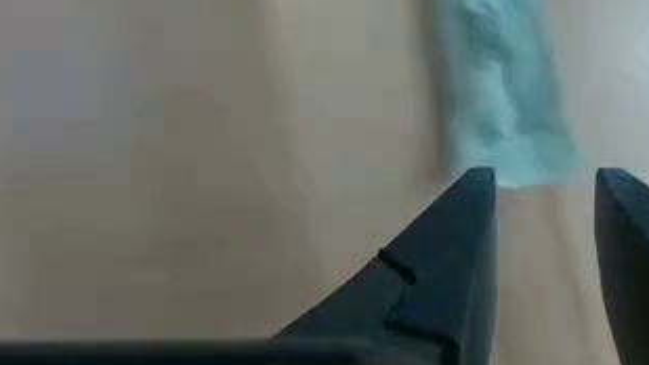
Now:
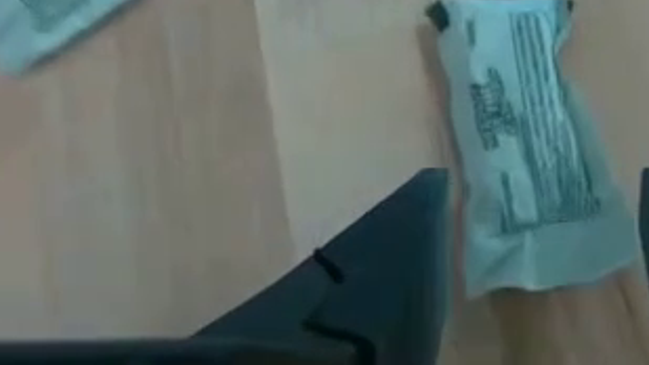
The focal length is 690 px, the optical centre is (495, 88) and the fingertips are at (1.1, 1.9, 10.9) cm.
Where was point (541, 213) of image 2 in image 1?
[515, 129]
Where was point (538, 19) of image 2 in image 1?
out of view
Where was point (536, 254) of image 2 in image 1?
[510, 162]
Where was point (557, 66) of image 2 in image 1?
[531, 6]
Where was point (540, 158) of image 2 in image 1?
[514, 82]
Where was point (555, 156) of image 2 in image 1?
[525, 82]
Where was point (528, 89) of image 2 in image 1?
[510, 22]
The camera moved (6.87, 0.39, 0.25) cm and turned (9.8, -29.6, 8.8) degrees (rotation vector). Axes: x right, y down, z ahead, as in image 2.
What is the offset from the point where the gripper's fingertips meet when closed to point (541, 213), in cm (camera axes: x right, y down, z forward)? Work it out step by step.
In image 1: (515, 129)
Lens distortion: small
With the camera's turn undone = (515, 129) rotated by (-9.8, 29.6, -8.8) degrees = (938, 234)
Parallax in x = 938 - 541 = 397 px
Pixels from centre = 938 - 495 = 443 px
Depth = (focal length × move right - pixels from centre × move ahead) / parallax = (690 × 6.87 - 443 × 0.25) / 397 = (4740.3 - 110.75) / 397 = 4629.55 / 397 = 11.7 cm
Right of the camera = (x - centre x) × depth / focal length = (541 - 495) × 11.7 / 690 = 0.8 cm
Down from the camera = (y - centre y) × depth / focal length = (213 - 88) × 11.7 / 690 = 2.1 cm
Offset = (right, down, depth) - fingertips = (0.8, 2.1, 11.7) - (1.1, 1.9, 10.9) = (-0.3, 0.2, 0.8) cm
If I closed now, would that point be between the fingertips? maybe
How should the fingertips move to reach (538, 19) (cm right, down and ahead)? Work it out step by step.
In image 1: out of view, so can't triangulate
Depth by eye ≈ 12.9 cm
Right of the camera = (x - centre x) × depth / focal length = (538 - 495) × 12.9 / 690 = 0.8 cm
Down from the camera = (y - centre y) × depth / focal length = (19 - 88) × 12.9 / 690 = -1.3 cm
Offset = (right, down, depth) - fingertips = (0.8, -1.3, 12.9) - (1.1, 1.9, 10.9) = (-0.3, -3.2, 2.0) cm
If I closed now, would that point be between the fingertips? no
